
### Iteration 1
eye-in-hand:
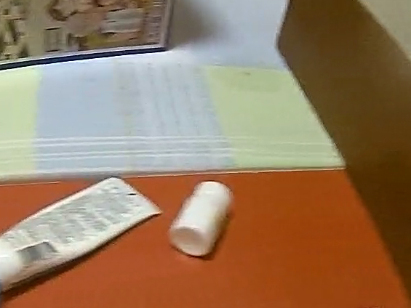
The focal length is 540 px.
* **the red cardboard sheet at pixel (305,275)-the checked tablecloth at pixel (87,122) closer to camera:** red cardboard sheet

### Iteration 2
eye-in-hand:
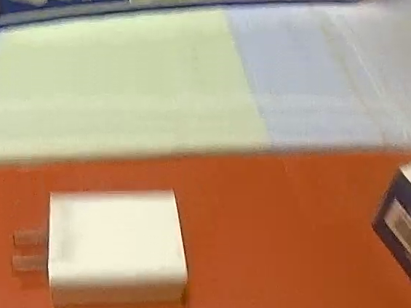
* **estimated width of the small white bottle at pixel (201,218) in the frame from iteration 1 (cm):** 3.1
